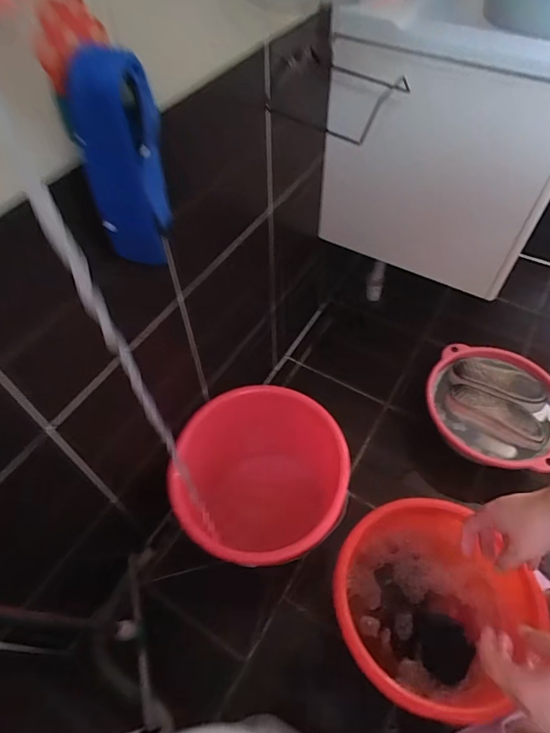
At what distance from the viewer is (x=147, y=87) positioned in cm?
46.6

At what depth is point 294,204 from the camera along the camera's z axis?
1.058 meters

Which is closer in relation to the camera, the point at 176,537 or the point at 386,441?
the point at 176,537

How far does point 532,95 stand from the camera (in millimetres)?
786

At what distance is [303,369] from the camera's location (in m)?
1.396

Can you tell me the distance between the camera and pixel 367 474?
4.086 feet

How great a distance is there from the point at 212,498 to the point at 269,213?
0.690 meters

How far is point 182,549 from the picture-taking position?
42.72 inches

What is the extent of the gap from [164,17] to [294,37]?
21.0cm

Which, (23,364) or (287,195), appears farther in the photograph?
(287,195)

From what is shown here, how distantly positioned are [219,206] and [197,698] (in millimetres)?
1034

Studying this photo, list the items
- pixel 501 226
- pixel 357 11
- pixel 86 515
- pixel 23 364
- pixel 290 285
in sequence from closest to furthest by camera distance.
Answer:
pixel 23 364
pixel 357 11
pixel 86 515
pixel 501 226
pixel 290 285

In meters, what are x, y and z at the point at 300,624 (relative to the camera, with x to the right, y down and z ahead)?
(0.059, 0.587, 0.999)

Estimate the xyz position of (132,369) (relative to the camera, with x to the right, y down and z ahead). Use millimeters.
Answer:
(-145, 3, 448)

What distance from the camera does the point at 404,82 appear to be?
76.0cm

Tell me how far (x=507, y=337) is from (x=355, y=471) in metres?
0.805

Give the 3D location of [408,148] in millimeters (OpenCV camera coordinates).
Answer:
(274, -448, 902)

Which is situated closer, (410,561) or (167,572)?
(410,561)

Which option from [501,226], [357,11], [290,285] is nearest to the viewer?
[357,11]

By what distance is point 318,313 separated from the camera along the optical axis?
1.508 m

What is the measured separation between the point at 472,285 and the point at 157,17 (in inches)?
33.67

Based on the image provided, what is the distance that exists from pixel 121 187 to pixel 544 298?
1.596 meters

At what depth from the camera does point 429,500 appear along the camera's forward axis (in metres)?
0.865
